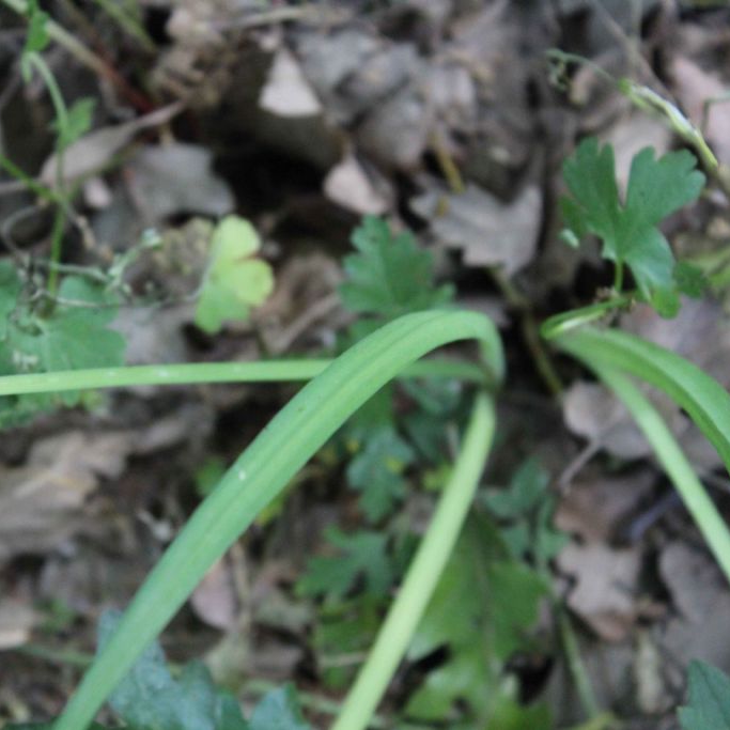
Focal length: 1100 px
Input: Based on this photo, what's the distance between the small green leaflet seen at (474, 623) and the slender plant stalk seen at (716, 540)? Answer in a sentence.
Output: In the real scene, the small green leaflet seen at (474, 623) and the slender plant stalk seen at (716, 540) are separated by 62 millimetres, point to point.
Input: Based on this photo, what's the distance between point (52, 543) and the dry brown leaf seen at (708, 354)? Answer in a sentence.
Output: In the real scene, point (52, 543) and the dry brown leaf seen at (708, 354) are separated by 163 millimetres, point to point.
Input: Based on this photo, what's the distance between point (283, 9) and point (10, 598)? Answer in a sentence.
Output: In the real scene, point (283, 9) and point (10, 598) are separated by 158 millimetres, point to point.
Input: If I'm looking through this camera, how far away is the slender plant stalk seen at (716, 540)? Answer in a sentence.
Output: The depth at the slender plant stalk seen at (716, 540) is 229 millimetres.
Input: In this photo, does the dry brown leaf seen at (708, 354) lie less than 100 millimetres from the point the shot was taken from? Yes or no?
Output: no
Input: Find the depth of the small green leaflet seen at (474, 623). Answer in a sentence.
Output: From the viewpoint of this photo, the small green leaflet seen at (474, 623) is 260 millimetres away.
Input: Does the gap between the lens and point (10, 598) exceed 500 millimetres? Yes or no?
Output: no
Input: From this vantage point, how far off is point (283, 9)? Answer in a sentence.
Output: The image puts point (283, 9) at a depth of 267 millimetres.
